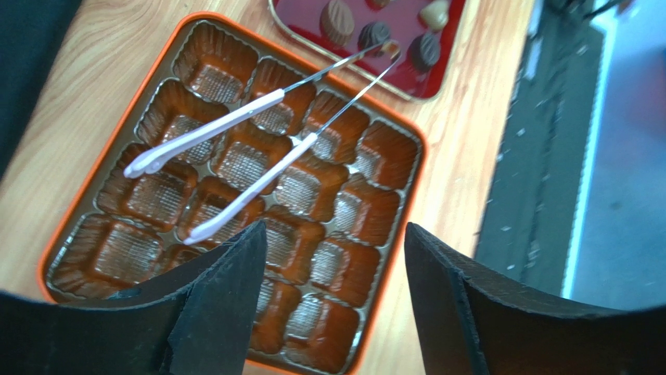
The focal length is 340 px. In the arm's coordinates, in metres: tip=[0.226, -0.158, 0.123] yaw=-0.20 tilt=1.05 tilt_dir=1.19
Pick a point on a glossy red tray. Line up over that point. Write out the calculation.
Glossy red tray: pixel (426, 85)
Where the gripper would land: (296, 236)
Gap right in the picture ≈ 0.123 m
Gap up in the picture ≈ 0.142 m
Picture right, in the arm's axes = (cos(yaw), sin(yaw)) = (cos(-0.20), sin(-0.20)) = (0.980, -0.199)
Picture up, in the arm's axes = (-sin(yaw), cos(yaw)) = (0.199, 0.980)
Move = gap right × picture right + gap up × picture up = 0.123 × (0.980, -0.199) + 0.142 × (0.199, 0.980) = (0.149, 0.115) m
New position = tip + move = (0.226, -0.158) + (0.149, 0.115) = (0.375, -0.043) m
Length of the move = √(0.149² + 0.115²) = 0.188 m
Lined up before moving (within 0.02 m)? 0.188 ≥ 0.02, so no
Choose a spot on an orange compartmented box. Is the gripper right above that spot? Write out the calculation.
Orange compartmented box: pixel (331, 209)
Where the gripper would land: (296, 236)
Gap right in the picture ≈ 0.022 m
Gap up in the picture ≈ 0.019 m
Picture right, in the arm's axes = (cos(yaw), sin(yaw)) = (cos(-0.20), sin(-0.20)) = (0.980, -0.199)
Picture up, in the arm's axes = (-sin(yaw), cos(yaw)) = (0.199, 0.980)
Move = gap right × picture right + gap up × picture up = 0.022 × (0.980, -0.199) + 0.019 × (0.199, 0.980) = (0.025, 0.014) m
New position = tip + move = (0.226, -0.158) + (0.025, 0.014) = (0.251, -0.144) m
Length of the move = √(0.025² + 0.014²) = 0.029 m
Lined up (within 0.02 m)? 0.029 ≥ 0.02, so no
